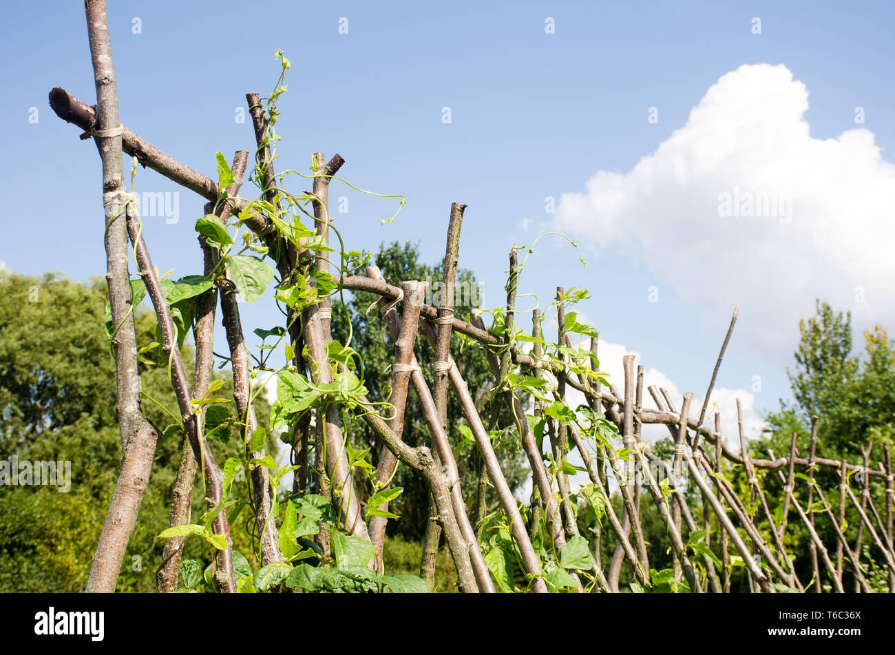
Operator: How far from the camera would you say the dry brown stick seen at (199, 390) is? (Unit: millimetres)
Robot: 1850 mm
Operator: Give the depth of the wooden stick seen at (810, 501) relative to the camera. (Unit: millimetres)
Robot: 4019 mm
